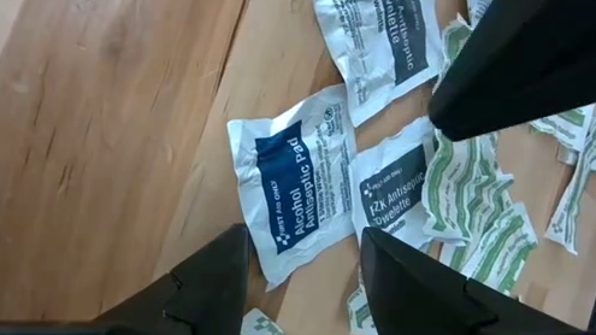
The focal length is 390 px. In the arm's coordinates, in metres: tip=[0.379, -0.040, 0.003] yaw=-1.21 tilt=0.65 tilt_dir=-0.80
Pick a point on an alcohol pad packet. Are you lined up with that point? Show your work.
Alcohol pad packet: pixel (293, 186)
Where the gripper would land if lowered vertically: (296, 247)
Offset right in the image ≈ -0.003 m
Offset up in the image ≈ 0.018 m
Image right, in the arm's axes = (cos(yaw), sin(yaw)) = (cos(-1.21), sin(-1.21)) = (0.353, -0.936)
Image up, in the arm's axes = (-sin(yaw), cos(yaw)) = (0.936, 0.353)
Move = offset right * image right + offset up * image up = -0.003 * (0.353, -0.936) + 0.018 * (0.936, 0.353) = (0.016, 0.009) m
Target = tip + move = (0.379, -0.040) + (0.016, 0.009) = (0.395, -0.031) m
Distance to move = sqrt(0.016^2 + 0.009^2) = 0.018 m
Lined up (within 0.02 m)? 0.018 < 0.02, so yes
